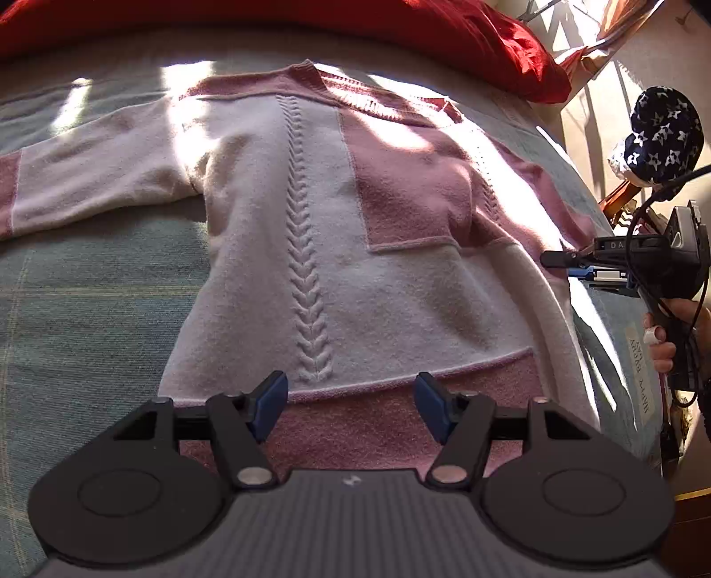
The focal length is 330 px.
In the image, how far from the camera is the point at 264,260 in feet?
0.647

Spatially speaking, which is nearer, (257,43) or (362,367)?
(362,367)

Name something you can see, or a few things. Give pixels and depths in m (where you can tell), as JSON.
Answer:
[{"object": "long red pillow", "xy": [400, 30], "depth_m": 0.451}, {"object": "dark star-patterned cloth", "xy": [657, 133]}, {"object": "bed", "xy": [89, 301], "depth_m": 0.163}]

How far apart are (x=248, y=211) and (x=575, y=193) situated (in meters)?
0.613

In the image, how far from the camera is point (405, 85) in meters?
0.417

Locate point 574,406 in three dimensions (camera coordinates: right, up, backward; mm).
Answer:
(187, -88, -222)

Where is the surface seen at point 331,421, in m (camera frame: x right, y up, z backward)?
(-0.012, -0.071, -0.185)

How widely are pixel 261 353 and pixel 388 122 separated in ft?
0.964

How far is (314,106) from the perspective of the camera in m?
0.309

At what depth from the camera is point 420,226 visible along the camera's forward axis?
0.269 m

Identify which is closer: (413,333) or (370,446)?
(370,446)

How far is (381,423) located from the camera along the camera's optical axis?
0.641 ft

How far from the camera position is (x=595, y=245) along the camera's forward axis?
24.8cm

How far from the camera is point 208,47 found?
32.6 cm

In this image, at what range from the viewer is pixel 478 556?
39mm

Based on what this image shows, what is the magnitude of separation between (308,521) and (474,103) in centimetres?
64.9

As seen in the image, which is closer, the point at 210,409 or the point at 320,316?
the point at 210,409

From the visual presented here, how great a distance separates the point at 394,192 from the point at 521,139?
42.7 centimetres
